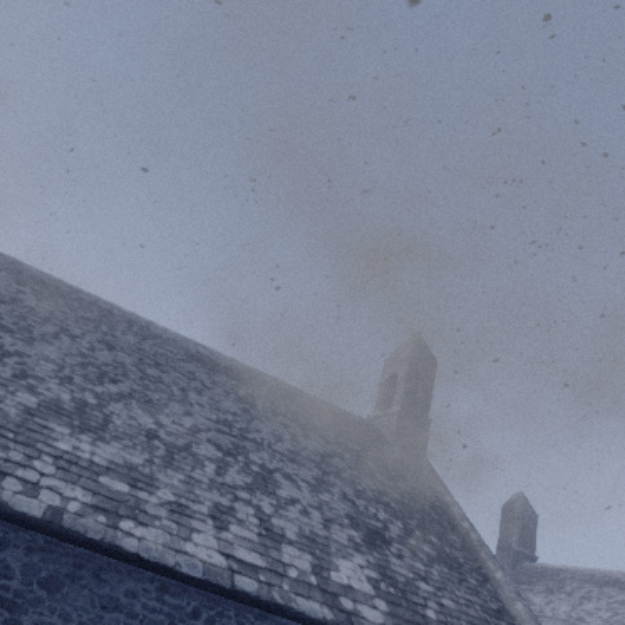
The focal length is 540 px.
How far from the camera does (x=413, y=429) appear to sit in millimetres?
18308

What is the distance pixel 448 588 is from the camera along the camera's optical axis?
12023mm

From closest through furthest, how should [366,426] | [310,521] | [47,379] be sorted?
[47,379] < [310,521] < [366,426]

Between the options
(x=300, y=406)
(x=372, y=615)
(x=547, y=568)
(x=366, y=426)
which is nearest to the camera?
(x=372, y=615)

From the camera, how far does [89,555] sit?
776 centimetres

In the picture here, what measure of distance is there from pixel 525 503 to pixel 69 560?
31.6 metres

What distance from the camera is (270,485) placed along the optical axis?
11.7m

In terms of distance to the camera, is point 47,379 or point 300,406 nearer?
point 47,379

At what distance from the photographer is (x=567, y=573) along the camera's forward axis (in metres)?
28.8

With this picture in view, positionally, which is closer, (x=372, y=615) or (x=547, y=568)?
(x=372, y=615)

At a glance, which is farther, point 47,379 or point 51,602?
point 47,379

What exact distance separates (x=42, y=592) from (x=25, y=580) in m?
0.30

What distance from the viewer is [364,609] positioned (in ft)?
32.3

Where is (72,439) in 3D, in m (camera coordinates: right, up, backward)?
(-4.41, -2.36, -9.35)

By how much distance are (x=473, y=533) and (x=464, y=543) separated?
0.47m

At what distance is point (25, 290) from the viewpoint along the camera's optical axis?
45.0 feet

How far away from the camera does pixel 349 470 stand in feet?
47.5

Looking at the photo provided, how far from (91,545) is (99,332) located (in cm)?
721

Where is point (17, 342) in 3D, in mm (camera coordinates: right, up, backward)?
(-6494, -698, -11110)

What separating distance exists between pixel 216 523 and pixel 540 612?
22872 millimetres

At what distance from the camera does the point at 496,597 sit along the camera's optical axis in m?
12.9

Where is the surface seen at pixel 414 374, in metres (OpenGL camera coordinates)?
(3.47, -2.25, -19.26)

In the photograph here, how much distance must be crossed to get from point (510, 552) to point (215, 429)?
25993 mm
